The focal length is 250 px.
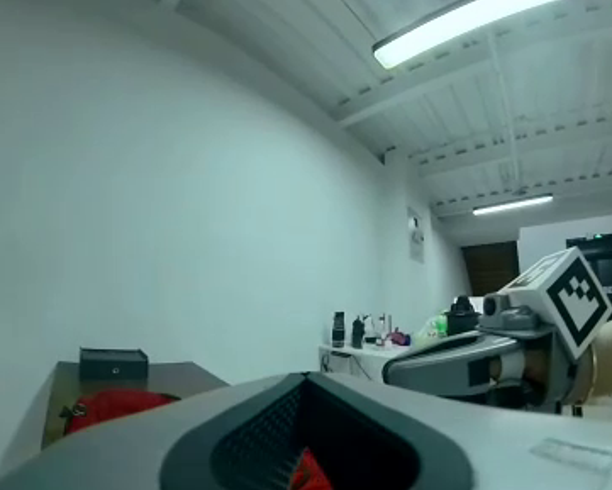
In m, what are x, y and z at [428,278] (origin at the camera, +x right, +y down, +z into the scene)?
(1.478, 0.403, 2.933)

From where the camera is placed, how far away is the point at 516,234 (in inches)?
167.87

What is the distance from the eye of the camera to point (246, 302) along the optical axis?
4.442 feet

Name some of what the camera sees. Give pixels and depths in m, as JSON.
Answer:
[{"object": "backpack", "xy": [112, 409], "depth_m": 0.310}]

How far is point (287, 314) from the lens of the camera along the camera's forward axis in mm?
1557

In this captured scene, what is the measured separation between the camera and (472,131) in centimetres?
238.9

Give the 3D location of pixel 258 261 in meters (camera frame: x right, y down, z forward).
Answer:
(-0.271, 0.097, 1.441)

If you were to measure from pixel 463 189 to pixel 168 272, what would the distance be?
4.216 meters

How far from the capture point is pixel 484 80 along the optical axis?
1724 mm

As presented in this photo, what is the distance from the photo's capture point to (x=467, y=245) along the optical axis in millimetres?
4936

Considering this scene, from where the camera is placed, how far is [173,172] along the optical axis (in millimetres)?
1126

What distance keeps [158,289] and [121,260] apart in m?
0.205

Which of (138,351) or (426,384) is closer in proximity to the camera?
(426,384)

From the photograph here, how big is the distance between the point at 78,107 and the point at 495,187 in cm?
479.5

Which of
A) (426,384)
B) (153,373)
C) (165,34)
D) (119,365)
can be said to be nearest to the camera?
(426,384)

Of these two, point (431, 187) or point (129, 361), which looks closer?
point (129, 361)

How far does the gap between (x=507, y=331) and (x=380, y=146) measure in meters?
3.037

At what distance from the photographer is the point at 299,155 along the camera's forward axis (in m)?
1.799
